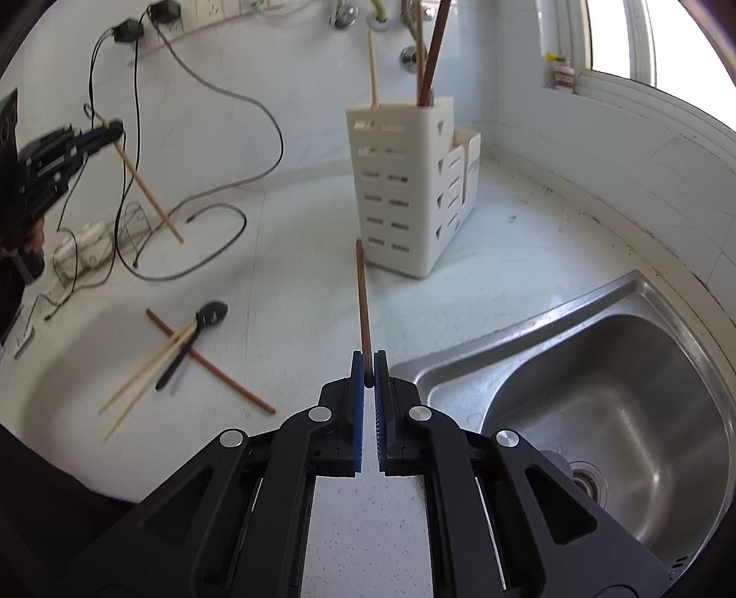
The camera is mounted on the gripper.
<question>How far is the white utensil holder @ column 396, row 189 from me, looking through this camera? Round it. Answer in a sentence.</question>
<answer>The white utensil holder @ column 396, row 189 sits about 0.23 m away.</answer>
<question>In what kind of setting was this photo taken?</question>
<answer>A kitchen countertop</answer>
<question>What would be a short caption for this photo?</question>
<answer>Robot grippers handling chopsticks beside a sink</answer>
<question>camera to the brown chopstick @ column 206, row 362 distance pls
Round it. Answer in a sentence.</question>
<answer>It's about 0.23 m away.</answer>
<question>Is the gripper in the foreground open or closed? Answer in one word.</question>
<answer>Closed</answer>
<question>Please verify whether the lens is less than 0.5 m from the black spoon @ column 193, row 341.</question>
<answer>Yes</answer>
